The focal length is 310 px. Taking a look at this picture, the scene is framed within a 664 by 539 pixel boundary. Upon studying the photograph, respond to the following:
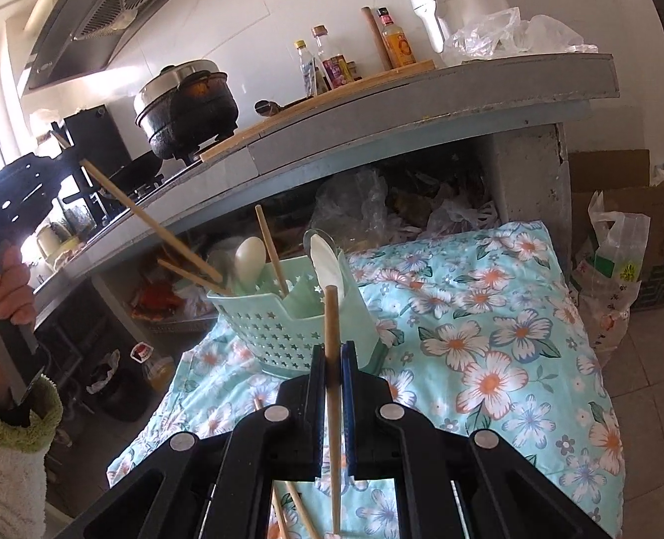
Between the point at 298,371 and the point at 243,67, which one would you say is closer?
the point at 298,371

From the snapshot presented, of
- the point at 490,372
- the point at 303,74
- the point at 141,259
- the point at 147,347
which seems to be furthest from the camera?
the point at 141,259

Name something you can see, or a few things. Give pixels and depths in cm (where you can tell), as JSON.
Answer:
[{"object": "basket", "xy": [285, 319], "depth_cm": 30.3}, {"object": "upright chopstick", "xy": [270, 246]}, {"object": "floral cloth", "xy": [508, 339], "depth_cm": 27.2}]

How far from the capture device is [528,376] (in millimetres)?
226

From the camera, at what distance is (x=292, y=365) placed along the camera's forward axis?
14.12 inches

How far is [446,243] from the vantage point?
19.95 inches

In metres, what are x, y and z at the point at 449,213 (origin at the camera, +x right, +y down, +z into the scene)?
(0.259, -0.126, 0.636)

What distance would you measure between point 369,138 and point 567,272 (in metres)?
0.455

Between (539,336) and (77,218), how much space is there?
1.753 metres

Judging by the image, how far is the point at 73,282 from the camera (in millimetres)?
974

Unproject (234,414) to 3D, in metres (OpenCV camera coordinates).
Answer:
(-0.128, 0.189, 0.354)

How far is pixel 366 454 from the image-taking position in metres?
0.065

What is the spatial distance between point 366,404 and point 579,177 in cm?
86.8

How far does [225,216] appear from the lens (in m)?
1.225

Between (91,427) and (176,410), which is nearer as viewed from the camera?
(176,410)

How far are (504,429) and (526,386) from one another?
4.5 centimetres

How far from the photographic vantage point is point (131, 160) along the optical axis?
123.4 centimetres

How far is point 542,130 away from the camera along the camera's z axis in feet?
1.183
